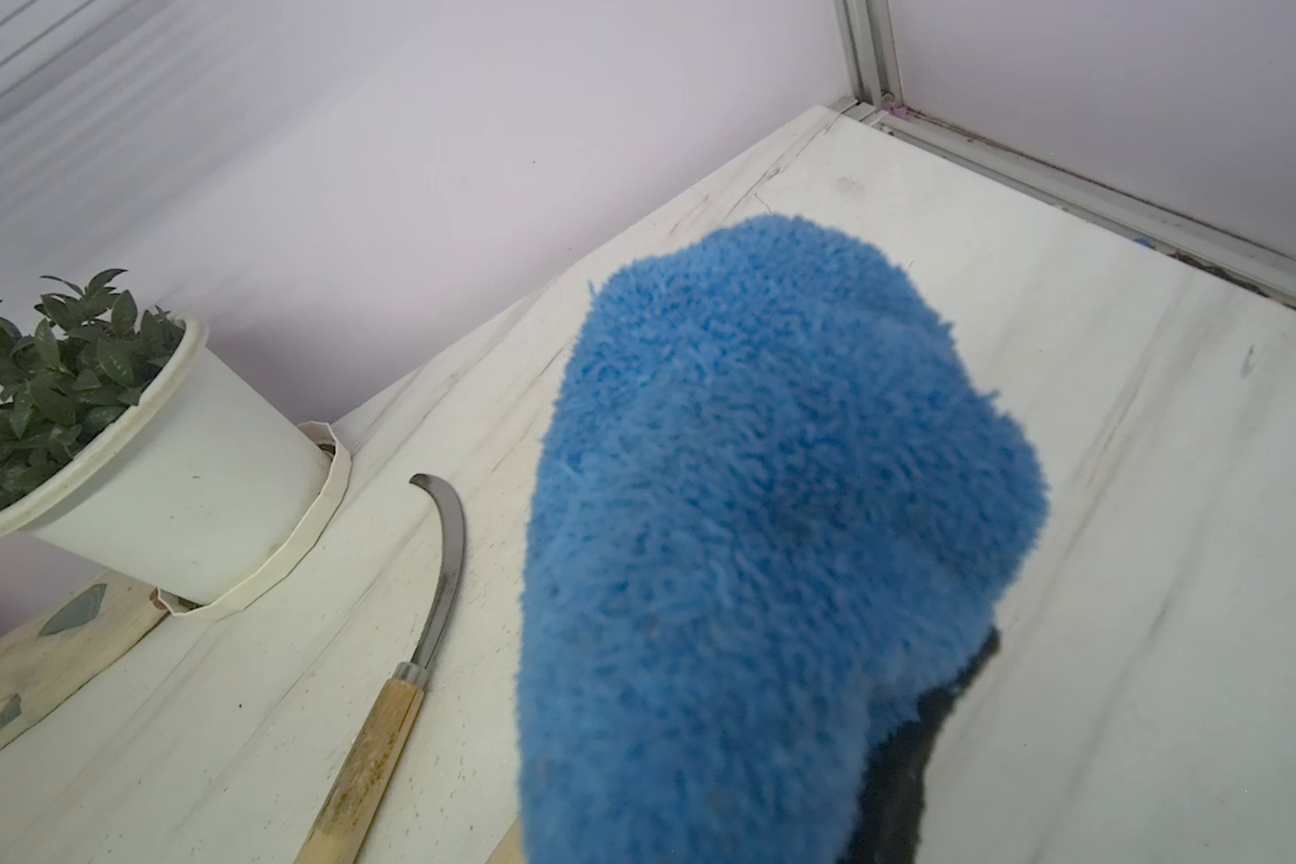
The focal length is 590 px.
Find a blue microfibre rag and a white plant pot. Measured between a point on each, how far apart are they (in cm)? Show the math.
Blue microfibre rag: pixel (791, 501), depth ≈ 6.1 cm
White plant pot: pixel (180, 498), depth ≈ 37.2 cm
Gap across the image ≈ 32.0 cm
Depth gap = 37.2 - 6.1 = 31.1 cm
Total distance = √(gap across the image² + depth gap²) = √(32.0² + 31.1²) = 44.6 cm
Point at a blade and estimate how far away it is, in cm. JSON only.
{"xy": [427, 483], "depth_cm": 42.5}
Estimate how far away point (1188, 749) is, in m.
0.179
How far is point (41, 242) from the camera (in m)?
0.431
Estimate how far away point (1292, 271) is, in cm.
28.2
